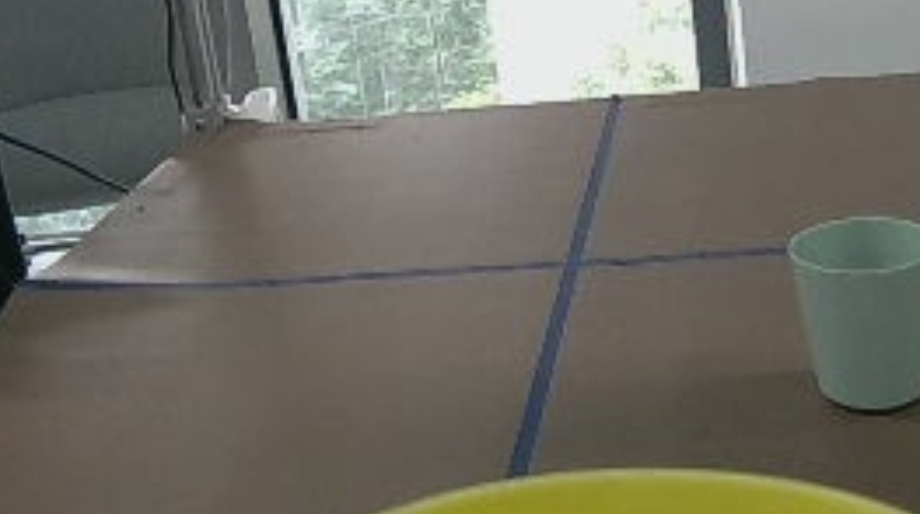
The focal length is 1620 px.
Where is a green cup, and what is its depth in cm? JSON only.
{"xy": [869, 274], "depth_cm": 82.1}
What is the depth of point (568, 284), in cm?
106.0
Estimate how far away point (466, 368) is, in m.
0.955
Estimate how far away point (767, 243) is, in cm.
108.6
